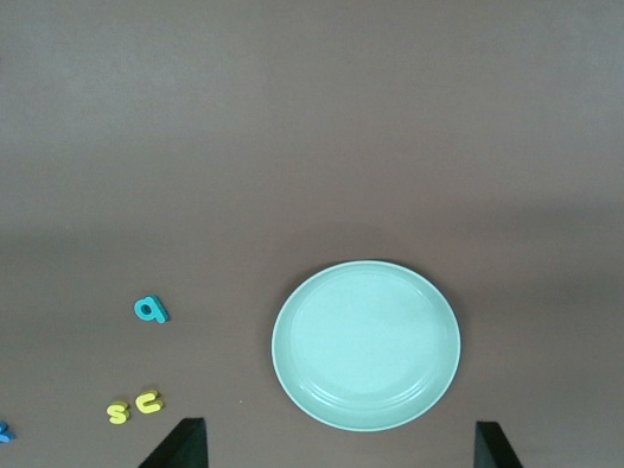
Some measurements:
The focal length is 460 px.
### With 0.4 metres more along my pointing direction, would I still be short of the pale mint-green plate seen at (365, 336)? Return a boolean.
false

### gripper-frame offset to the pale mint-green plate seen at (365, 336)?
0.004 metres right, 0.057 metres down, 0.331 metres forward

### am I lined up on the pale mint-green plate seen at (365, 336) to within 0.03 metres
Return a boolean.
false

